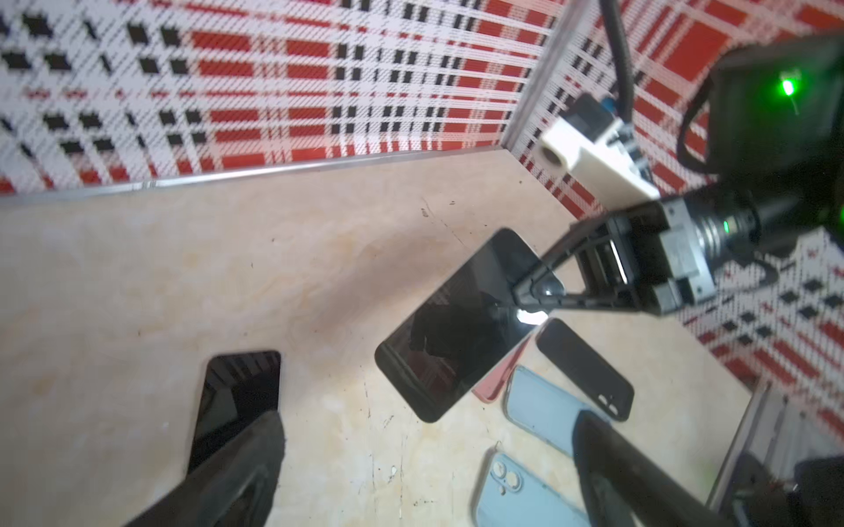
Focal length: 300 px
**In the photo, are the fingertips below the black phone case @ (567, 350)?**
Yes.

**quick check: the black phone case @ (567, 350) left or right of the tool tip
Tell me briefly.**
Easy: right.

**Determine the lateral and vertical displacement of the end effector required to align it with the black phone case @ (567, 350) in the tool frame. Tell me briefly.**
Go 22.0 cm to the right and 23.5 cm down.

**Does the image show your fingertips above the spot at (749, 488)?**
Yes.

